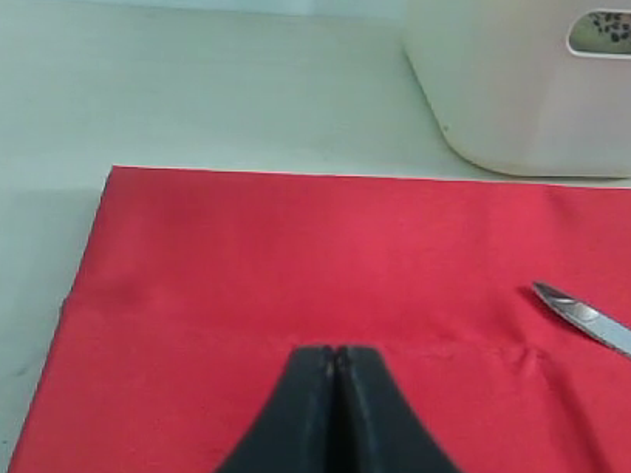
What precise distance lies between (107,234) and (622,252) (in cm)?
27.4

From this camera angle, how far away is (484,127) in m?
0.474

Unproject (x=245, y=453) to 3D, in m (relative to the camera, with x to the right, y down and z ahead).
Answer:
(-0.008, 0.024, 0.085)

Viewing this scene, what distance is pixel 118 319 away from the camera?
34.5 cm

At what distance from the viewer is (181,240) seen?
0.390 metres

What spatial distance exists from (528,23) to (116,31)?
0.340 m

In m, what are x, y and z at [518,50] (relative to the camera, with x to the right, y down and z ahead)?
(0.117, -0.107, 0.430)

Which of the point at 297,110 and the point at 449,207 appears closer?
the point at 449,207

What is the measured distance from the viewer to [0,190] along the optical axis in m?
0.434

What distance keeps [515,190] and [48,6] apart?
42.0 cm

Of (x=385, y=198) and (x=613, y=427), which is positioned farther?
(x=385, y=198)

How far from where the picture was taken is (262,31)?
633 mm

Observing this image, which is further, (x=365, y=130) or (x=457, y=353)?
(x=365, y=130)

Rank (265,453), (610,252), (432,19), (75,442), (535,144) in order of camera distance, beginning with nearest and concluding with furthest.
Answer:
(265,453), (75,442), (610,252), (535,144), (432,19)

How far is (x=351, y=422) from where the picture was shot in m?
0.093

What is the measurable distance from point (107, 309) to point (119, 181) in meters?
0.098

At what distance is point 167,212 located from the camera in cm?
40.6

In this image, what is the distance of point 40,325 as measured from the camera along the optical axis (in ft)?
1.177

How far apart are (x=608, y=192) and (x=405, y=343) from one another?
186 mm

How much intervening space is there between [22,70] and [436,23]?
29.3 centimetres

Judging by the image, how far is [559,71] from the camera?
43.3 centimetres

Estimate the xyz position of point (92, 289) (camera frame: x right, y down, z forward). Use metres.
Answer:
(-0.103, 0.024, 0.357)

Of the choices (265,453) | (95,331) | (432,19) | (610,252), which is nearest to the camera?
(265,453)
